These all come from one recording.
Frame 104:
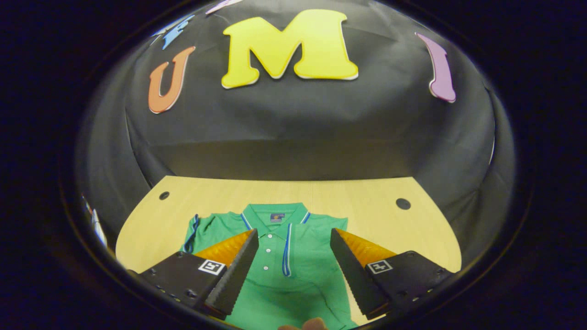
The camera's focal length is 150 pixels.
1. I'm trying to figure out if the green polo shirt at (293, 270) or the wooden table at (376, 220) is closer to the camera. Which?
The green polo shirt, I think.
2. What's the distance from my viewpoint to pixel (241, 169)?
Looks like 45.5 cm.
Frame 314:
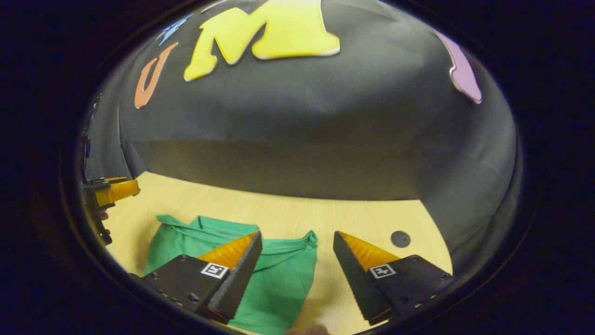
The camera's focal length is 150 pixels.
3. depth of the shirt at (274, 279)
The camera is 17.1 cm from the shirt at (274, 279).
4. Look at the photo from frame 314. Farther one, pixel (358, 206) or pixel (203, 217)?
Pixel (358, 206) sits farther back.
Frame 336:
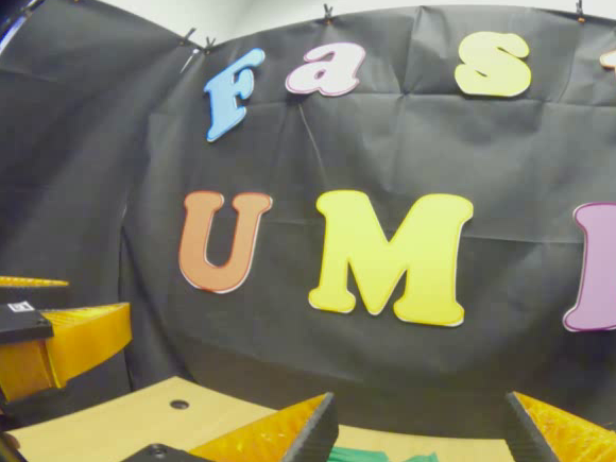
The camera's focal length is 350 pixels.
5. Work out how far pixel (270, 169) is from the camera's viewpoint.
Looks like 88.8 cm.
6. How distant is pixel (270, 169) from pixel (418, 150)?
About 38.5 cm, straight-line.
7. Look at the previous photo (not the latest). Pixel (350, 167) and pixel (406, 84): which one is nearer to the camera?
Pixel (406, 84) sits closer.
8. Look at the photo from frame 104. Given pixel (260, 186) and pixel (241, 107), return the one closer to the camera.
I'd say pixel (241, 107).
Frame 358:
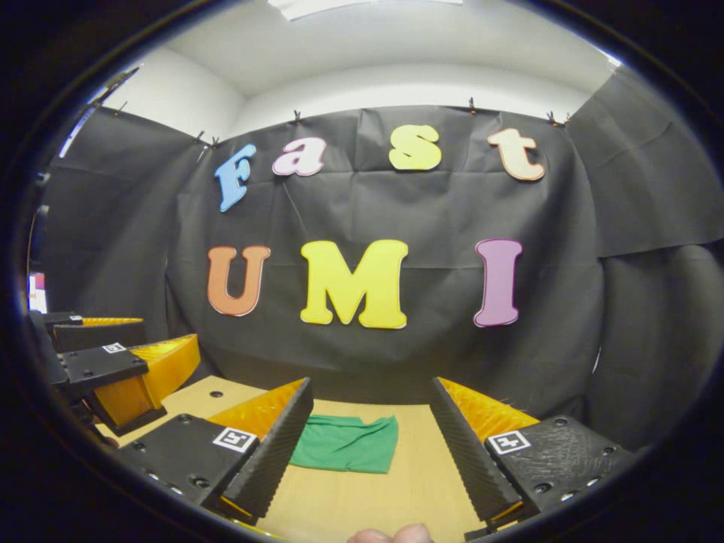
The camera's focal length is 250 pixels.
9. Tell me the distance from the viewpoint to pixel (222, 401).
Somewhere near 61.8 cm.
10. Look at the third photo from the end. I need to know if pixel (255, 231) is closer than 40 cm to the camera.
yes
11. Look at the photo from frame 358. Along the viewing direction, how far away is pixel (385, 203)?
Pixel (385, 203) sits about 79.0 cm away.
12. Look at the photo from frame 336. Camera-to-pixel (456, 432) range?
Around 60.4 cm.
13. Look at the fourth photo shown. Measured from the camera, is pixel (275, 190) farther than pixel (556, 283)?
yes
